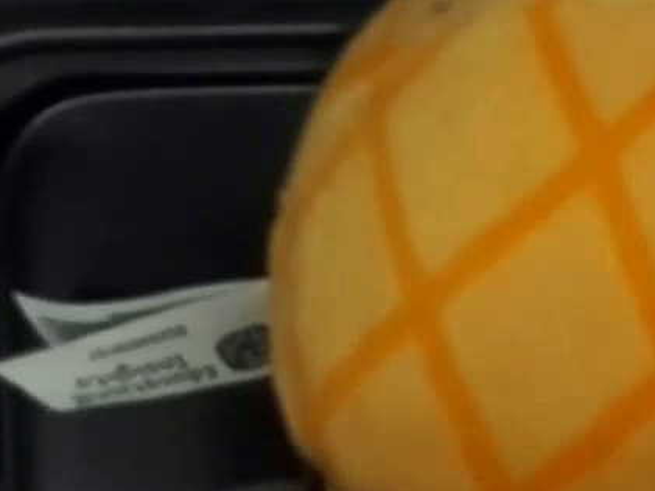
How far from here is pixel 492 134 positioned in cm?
10.9

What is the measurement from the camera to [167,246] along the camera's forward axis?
7.20 inches

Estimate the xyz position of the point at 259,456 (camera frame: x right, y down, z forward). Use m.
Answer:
(-0.011, 0.034, 0.182)

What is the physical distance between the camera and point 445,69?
113 mm

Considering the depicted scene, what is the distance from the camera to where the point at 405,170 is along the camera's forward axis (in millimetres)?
112

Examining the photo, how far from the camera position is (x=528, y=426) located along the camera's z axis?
10.7cm

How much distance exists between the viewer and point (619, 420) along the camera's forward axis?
0.105 metres

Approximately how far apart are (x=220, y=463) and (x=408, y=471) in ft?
0.247

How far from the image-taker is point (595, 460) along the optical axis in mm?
106

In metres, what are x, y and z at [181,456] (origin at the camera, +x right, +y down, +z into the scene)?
(-0.023, 0.034, 0.183)

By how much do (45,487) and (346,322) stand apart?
8.9 cm

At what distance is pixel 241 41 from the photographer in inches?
6.33

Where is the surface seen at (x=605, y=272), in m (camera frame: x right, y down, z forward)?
(0.026, 0.003, 0.104)

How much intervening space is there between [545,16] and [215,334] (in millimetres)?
89

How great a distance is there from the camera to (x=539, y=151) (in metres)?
0.107

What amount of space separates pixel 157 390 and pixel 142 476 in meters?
0.014

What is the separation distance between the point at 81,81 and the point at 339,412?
3.25 inches
